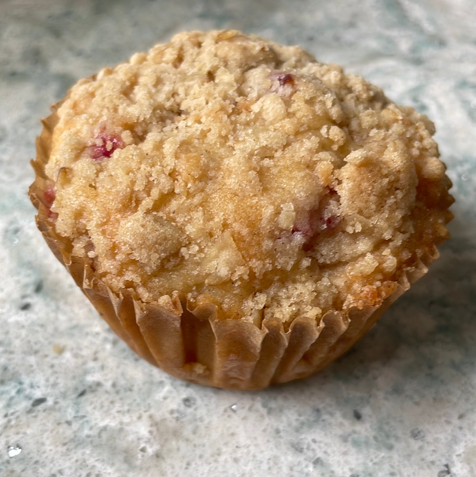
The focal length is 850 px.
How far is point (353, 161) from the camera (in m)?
0.142
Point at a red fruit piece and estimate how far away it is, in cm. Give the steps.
Location: (317, 221)
Endpoints: (303, 249), (338, 194)
Apparent size = sqrt((338 - 303)**2 + (249 - 194)**2) = 65 px
True size ~ 1.1 cm
Distance = focal length * true size / apparent size = 850 * 1.1 / 65 = 14.4 cm
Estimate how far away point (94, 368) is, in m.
0.171
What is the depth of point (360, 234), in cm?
14.3
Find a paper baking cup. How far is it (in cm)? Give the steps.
Location: (203, 328)
Endpoints: (37, 225), (332, 360)
Apparent size = sqrt((332 - 37)**2 + (360 - 225)**2) = 324 px
True size ~ 5.6 cm
Distance = focal length * true size / apparent size = 850 * 5.6 / 324 = 14.7 cm
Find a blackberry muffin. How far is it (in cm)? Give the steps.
Location: (238, 205)
Endpoints: (35, 170), (447, 236)
Apparent size = sqrt((447 - 35)**2 + (236 - 170)**2) = 417 px
True size ~ 7.0 cm
Distance = focal length * true size / apparent size = 850 * 7.0 / 417 = 14.3 cm
